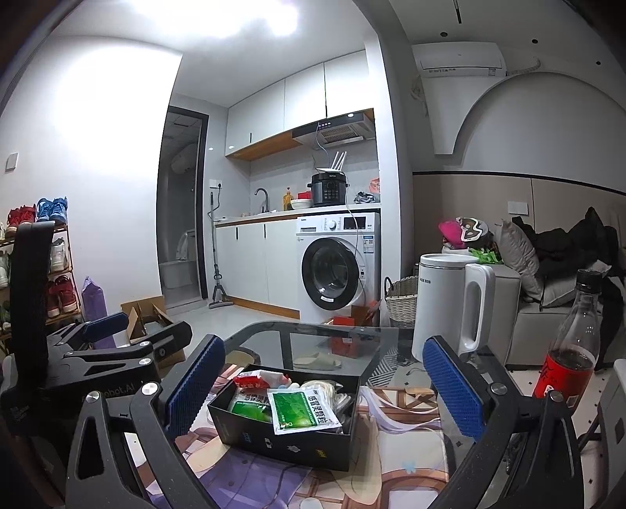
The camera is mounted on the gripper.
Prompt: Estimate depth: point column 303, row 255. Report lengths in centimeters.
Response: Estimated at 167.7 centimeters.

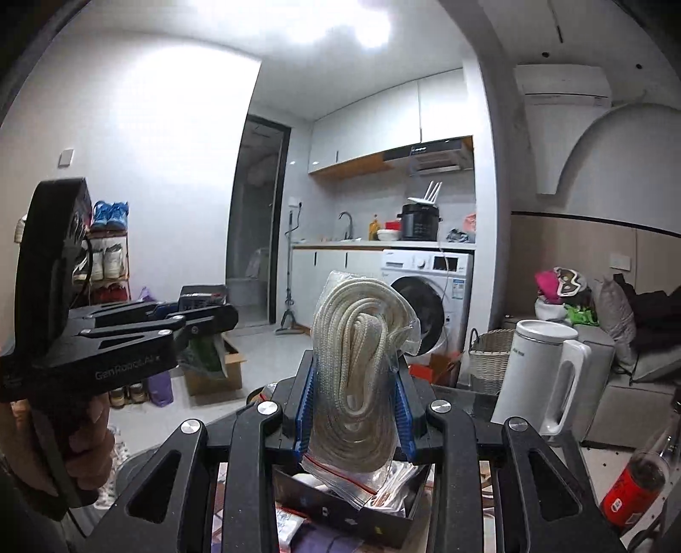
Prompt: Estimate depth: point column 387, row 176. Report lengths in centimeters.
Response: Estimated at 233.7 centimeters.

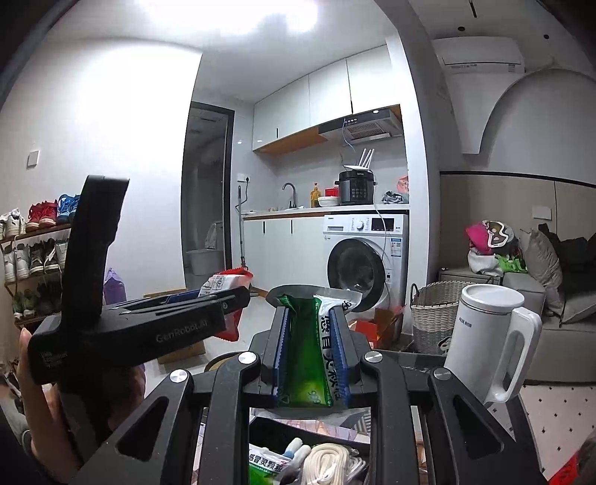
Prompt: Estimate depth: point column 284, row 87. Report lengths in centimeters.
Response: Estimated at 199.8 centimeters.

